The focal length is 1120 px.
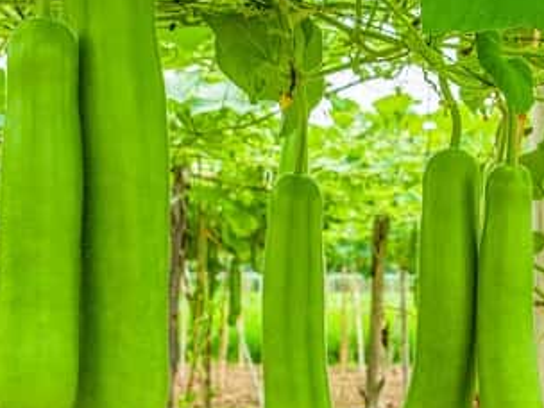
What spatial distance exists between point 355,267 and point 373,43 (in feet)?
40.5

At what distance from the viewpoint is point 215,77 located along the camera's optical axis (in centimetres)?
294

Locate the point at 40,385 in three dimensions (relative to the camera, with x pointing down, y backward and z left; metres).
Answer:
(0.10, -0.61, 0.12)

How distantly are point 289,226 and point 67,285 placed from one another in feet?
1.10

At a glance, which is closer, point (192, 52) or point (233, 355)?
point (192, 52)

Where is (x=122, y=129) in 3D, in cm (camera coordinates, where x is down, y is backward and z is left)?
(-4, -68, 9)

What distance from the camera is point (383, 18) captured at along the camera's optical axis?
1347mm

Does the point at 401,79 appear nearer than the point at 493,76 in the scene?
No

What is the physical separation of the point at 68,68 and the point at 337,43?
1105 mm

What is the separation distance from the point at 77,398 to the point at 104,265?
79 mm

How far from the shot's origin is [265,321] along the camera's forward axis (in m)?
0.93

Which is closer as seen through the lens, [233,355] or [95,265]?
[95,265]

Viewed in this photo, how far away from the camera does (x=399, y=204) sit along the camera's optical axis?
518 centimetres

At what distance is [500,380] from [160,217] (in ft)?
1.20

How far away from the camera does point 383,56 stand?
1407 mm

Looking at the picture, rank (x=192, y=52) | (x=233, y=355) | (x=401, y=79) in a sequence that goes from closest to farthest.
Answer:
(x=401, y=79) < (x=192, y=52) < (x=233, y=355)

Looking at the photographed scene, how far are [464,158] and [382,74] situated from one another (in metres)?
0.59

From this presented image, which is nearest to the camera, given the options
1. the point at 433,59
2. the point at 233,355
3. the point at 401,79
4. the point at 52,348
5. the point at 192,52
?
the point at 52,348

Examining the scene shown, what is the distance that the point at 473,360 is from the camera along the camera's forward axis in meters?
0.95

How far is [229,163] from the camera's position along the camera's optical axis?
3809mm

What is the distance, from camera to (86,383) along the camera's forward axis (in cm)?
66

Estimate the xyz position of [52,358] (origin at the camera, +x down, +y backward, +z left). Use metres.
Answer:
(0.08, -0.61, 0.12)

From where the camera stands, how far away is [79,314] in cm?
65
